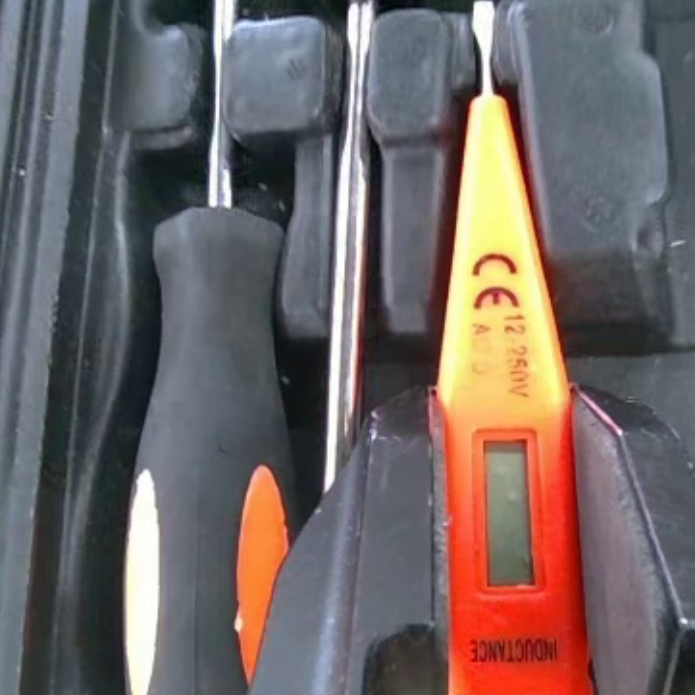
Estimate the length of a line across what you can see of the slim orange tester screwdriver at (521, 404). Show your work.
Actual span ≈ 1.5 cm
Endpoints: (440, 407), (569, 403)
Span in pixels = √((569 - 440)² + (407 - 403)²) = 129 px
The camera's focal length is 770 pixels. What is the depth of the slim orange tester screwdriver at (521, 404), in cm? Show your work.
Depth = focal length × actual span / span in pixels = 770 × 1.5 / 129 = 9.0 cm
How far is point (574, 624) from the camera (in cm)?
8.4
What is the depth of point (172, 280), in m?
0.109
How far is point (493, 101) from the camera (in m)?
0.105
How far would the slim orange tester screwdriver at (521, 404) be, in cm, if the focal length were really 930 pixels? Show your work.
Depth = focal length × actual span / span in pixels = 930 × 1.5 / 129 = 10.8 cm
